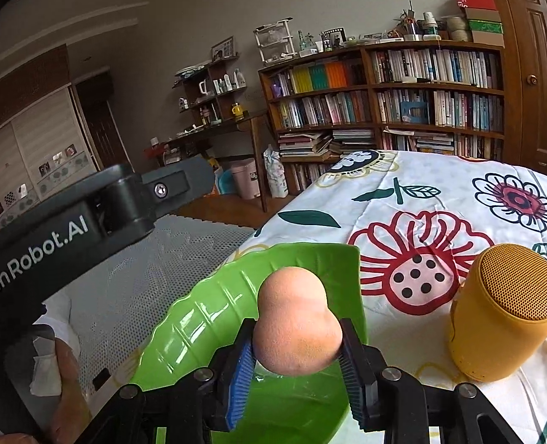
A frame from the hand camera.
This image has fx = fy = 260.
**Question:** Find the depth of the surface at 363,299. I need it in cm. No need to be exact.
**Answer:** That's 22 cm.

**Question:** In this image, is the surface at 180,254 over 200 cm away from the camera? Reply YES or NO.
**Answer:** NO

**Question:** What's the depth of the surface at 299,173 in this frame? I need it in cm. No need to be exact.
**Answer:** Approximately 205 cm.

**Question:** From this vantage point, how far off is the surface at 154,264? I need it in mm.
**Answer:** 1045 mm from the camera.

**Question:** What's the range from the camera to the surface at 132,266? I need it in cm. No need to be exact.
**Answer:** The depth is 111 cm.

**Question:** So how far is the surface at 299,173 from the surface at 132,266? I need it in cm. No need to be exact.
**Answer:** Just about 142 cm.

